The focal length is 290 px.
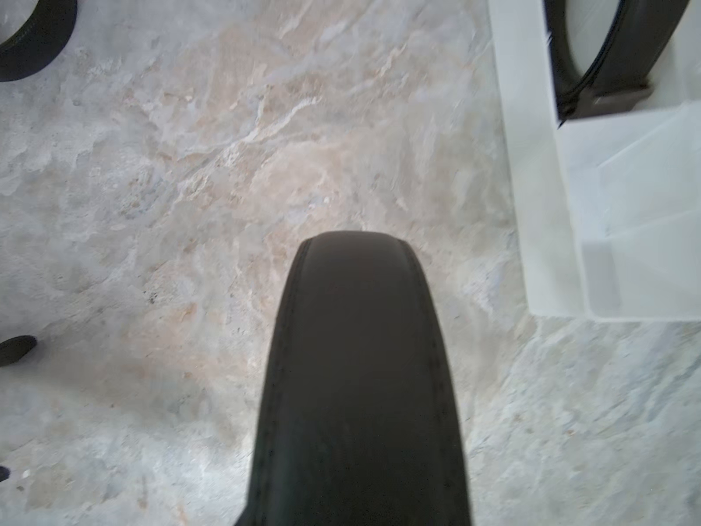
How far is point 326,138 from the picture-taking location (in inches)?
12.55

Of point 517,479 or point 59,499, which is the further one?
point 59,499

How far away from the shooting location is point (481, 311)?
27.6 cm

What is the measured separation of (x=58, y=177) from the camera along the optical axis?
0.357 m

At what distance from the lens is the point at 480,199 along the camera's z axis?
0.288 meters

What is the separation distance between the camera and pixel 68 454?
0.304 metres

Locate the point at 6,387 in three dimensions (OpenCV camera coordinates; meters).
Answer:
(-0.389, 0.131, 0.324)

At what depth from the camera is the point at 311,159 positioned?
318 mm

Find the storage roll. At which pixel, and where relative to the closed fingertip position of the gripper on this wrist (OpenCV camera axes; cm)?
(631, 53), offset (19.6, -19.0, 12.0)

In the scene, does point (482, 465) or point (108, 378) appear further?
point (108, 378)

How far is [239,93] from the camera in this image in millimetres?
340

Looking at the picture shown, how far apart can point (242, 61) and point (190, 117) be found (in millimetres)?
84

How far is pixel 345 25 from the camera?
33.3 centimetres

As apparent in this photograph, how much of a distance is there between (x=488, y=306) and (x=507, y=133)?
0.153 metres

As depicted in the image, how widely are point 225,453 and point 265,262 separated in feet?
0.594

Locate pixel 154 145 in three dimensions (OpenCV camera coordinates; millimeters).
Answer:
(-228, -127, 346)

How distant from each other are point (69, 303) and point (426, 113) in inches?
17.19
